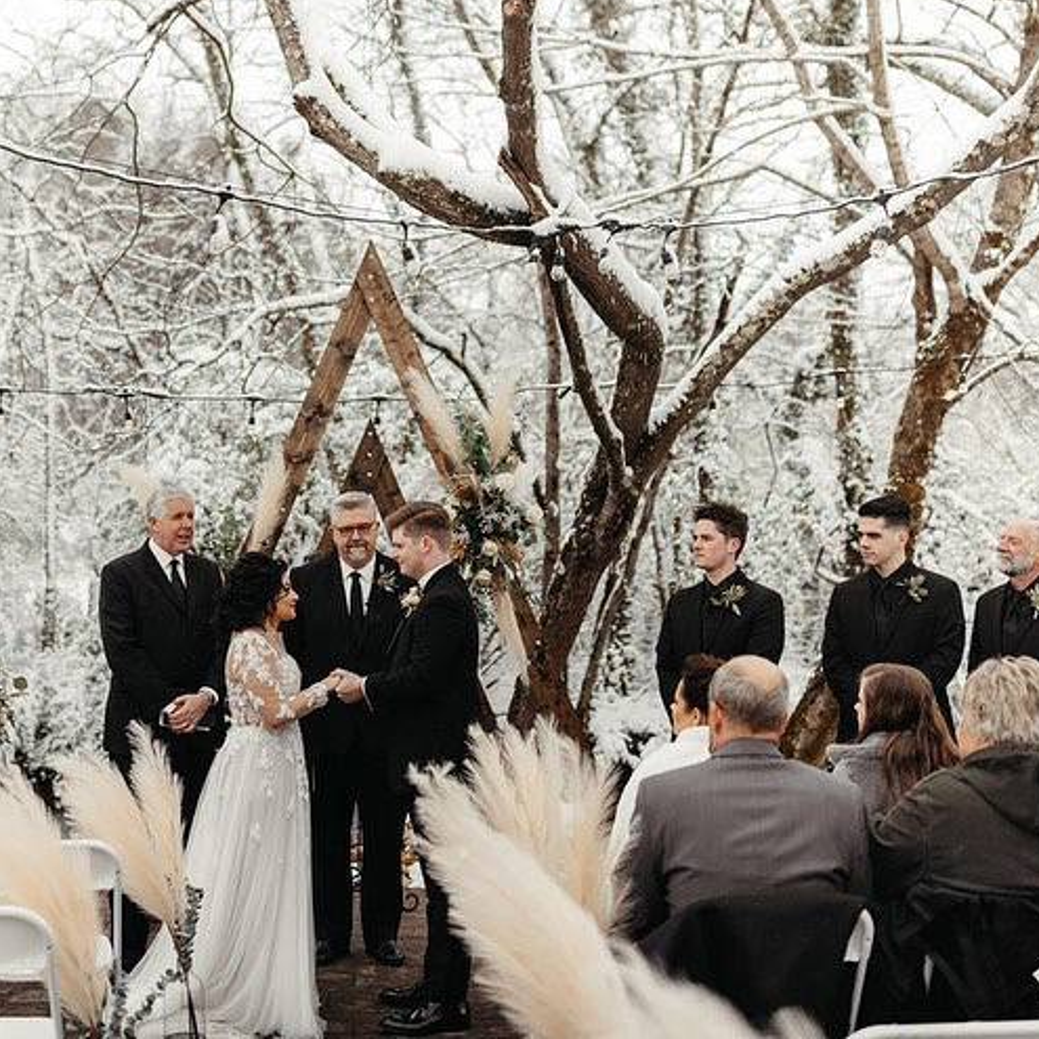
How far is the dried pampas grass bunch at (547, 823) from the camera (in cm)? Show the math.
Edges: (473, 731), (614, 931)
Actual size ≈ 40.6 cm
Apparent size = sqrt((614 - 473)^2 + (931 - 731)^2) = 245 px
Focal length ≈ 1630 px
Distance from the camera = focal length * actual size / apparent size = 1630 * 40.6 / 245 = 270.1 cm
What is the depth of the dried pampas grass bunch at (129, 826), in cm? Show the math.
Edges: (88, 751), (173, 929)
Actual size ≈ 32.0 cm
Apparent size = sqrt((173 - 88)^2 + (929 - 751)^2) = 197 px
Distance from the camera = focal length * actual size / apparent size = 1630 * 32.0 / 197 = 264.8 cm
